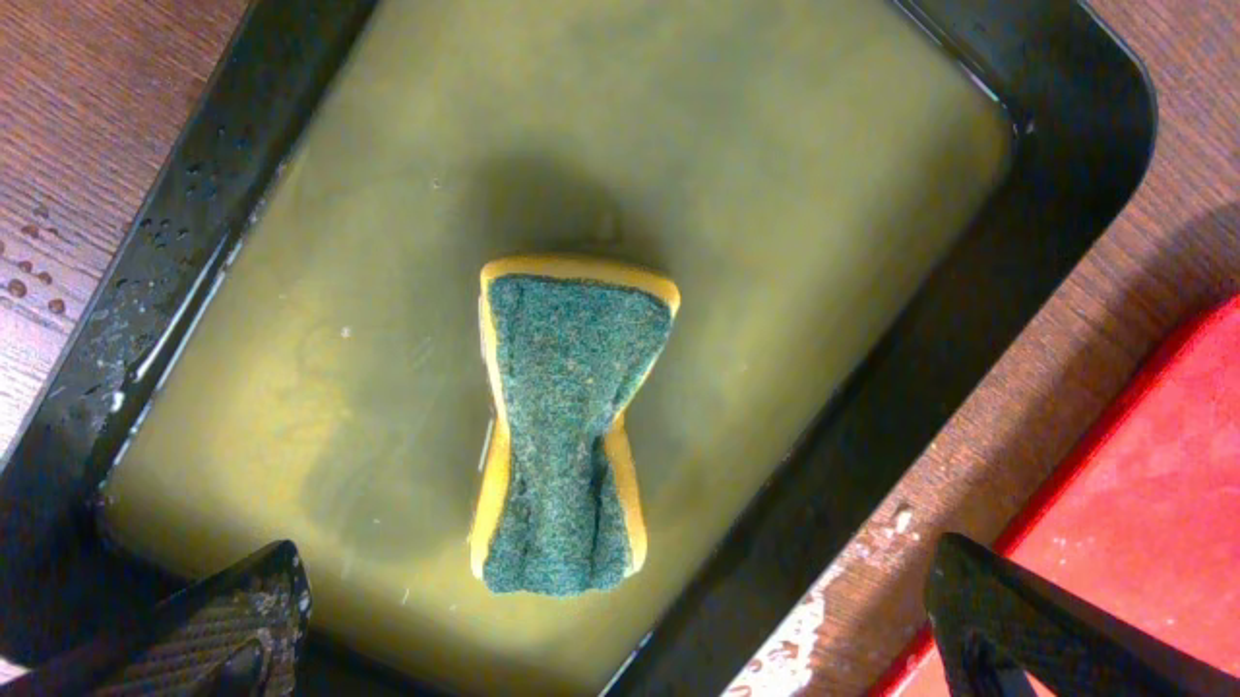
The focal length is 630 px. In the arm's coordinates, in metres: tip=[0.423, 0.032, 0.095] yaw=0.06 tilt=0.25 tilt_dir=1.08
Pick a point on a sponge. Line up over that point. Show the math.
Sponge: pixel (574, 312)
Going straight down, the gripper lands at: (580, 405)
Error right in the image ≈ -0.001 m
Error up in the image ≈ 0.026 m
Image right, in the arm's axes = (cos(yaw), sin(yaw)) = (cos(0.06), sin(0.06)) = (0.998, 0.060)
Image up, in the arm's axes = (-sin(yaw), cos(yaw)) = (-0.060, 0.998)
Move = error right · image right + error up · image up = -0.001 · (0.998, 0.060) + 0.026 · (-0.060, 0.998) = (-0.003, 0.026) m
Target = tip + move = (0.423, 0.032) + (-0.003, 0.026) = (0.420, 0.058) m
Distance to move = √((-0.003)² + 0.026²) = 0.026 m
Lined up before moving (within 0.02 m)? 0.026 ≥ 0.02, so no
